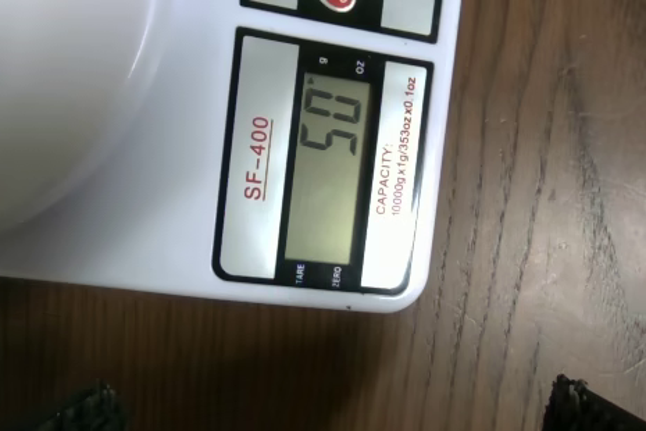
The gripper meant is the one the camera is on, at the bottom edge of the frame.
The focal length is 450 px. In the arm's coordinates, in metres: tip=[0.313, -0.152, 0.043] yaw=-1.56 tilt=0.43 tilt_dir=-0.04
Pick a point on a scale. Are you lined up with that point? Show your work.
Scale: at (170, 146)
Going straight down, the gripper lands at: (331, 349)
Error right in the image ≈ -0.044 m
Error up in the image ≈ 0.060 m
Image right, in the arm's axes = (cos(yaw), sin(yaw)) = (cos(-1.56), sin(-1.56)) = (0.011, -1.000)
Image up, in the arm's axes = (-sin(yaw), cos(yaw)) = (1.000, 0.011)
Move = error right × image right + error up × image up = -0.044 × (0.011, -1.000) + 0.060 × (1.000, 0.011) = (0.060, 0.045) m
New position = tip + move = (0.313, -0.152) + (0.060, 0.045) = (0.373, -0.107) m
Distance to move = √(0.060² + 0.045²) = 0.075 m
Lined up (within 0.02 m)? 0.075 ≥ 0.02, so no
